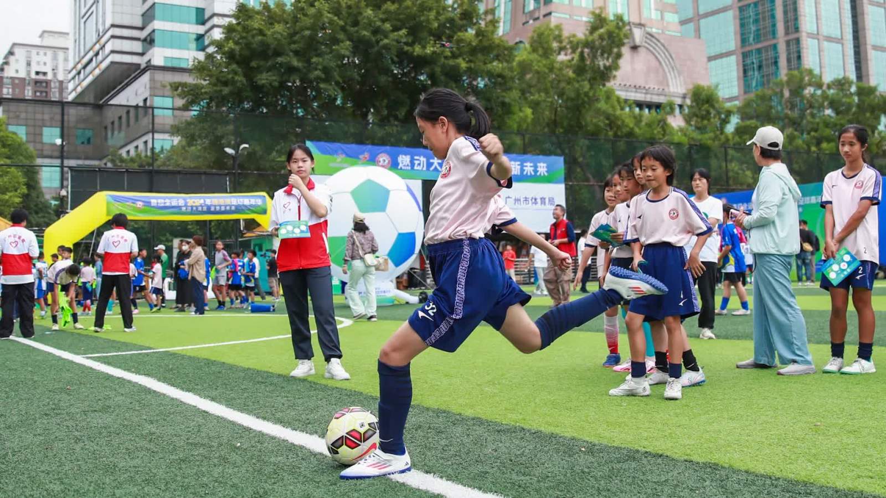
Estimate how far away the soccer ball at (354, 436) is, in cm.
334.2
